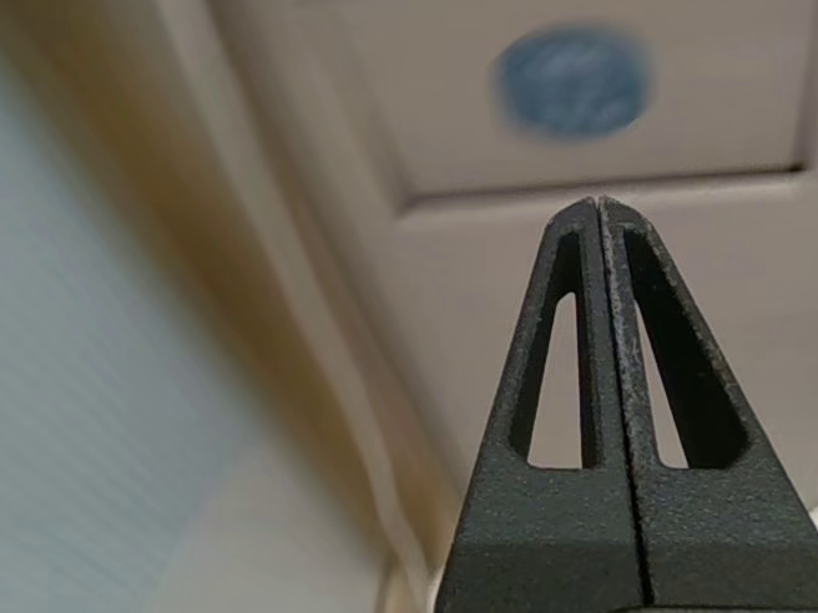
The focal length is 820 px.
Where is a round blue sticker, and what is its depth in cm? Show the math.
Pixel: (572, 69)
Edge pixels: (496, 82), (647, 82)
Size in the image = 647 - 496 = 151 px
Real size ≈ 9.8 cm
Depth = focal length · real size / size in the image = 820 · 9.8 / 151 = 53.2 cm
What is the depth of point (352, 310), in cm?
65.3
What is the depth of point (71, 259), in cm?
45.1
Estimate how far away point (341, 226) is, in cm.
62.8
